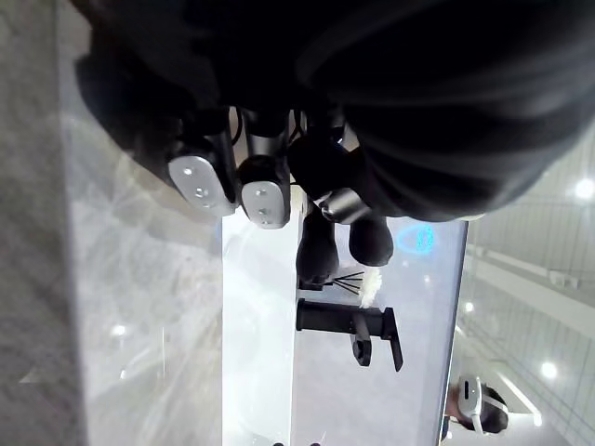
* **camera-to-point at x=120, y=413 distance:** 68 mm
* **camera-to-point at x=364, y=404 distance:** 554 mm
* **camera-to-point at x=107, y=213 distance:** 67 mm
